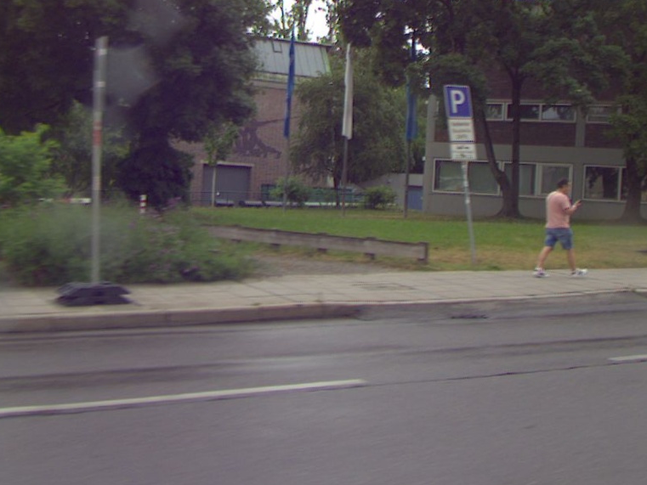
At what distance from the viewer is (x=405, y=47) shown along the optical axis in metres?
36.2

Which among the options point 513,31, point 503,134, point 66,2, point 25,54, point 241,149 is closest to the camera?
point 66,2

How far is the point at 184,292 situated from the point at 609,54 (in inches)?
951

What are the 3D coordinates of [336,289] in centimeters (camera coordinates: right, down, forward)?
(14, 60, 1156)

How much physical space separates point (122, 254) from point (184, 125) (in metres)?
13.2

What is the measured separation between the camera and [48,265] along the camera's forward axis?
36.5ft

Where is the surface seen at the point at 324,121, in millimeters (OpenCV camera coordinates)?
(-54, -6460, 46205)

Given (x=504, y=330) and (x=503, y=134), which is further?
(x=503, y=134)

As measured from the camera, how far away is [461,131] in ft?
53.3

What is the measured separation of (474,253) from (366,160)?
1213 inches

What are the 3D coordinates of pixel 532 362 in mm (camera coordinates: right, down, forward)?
(1873, 1041, 7988)

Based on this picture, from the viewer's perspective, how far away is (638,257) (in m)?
17.8

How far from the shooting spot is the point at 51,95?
2507cm

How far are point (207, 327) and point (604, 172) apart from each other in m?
42.8

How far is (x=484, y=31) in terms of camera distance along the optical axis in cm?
3170

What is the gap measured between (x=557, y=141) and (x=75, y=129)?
23311mm

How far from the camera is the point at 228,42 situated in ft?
69.1

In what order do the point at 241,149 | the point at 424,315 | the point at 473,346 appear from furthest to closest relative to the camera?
the point at 241,149, the point at 424,315, the point at 473,346

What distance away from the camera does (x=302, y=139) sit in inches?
1853

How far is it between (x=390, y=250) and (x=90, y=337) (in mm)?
8115

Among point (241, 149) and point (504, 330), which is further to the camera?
point (241, 149)

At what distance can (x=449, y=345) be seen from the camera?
880 centimetres

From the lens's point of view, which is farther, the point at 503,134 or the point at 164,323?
the point at 503,134
